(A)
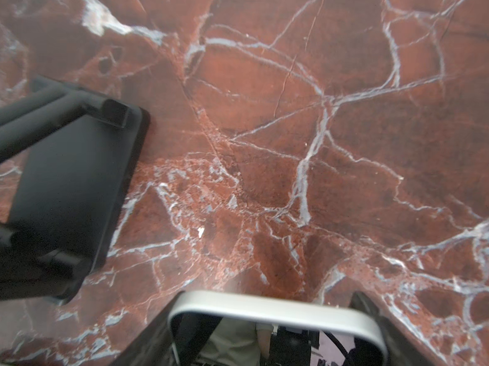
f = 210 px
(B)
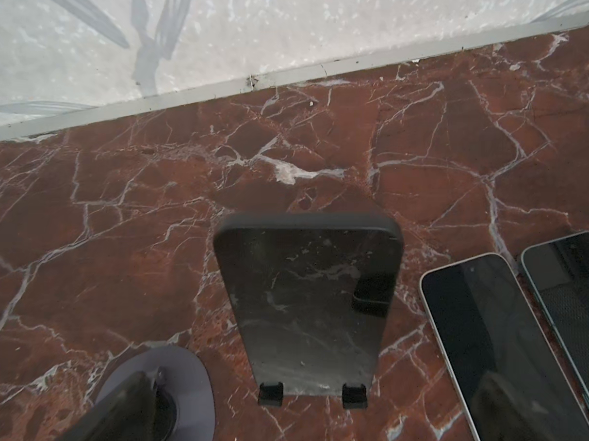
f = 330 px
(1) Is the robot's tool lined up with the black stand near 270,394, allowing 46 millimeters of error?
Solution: no
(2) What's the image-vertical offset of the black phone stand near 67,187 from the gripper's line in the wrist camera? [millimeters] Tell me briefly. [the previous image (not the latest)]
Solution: Should be 20 millimeters up.
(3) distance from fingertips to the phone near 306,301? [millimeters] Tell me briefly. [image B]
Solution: It's 49 millimeters.
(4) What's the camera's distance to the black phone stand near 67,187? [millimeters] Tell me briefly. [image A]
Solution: Approximately 144 millimeters.
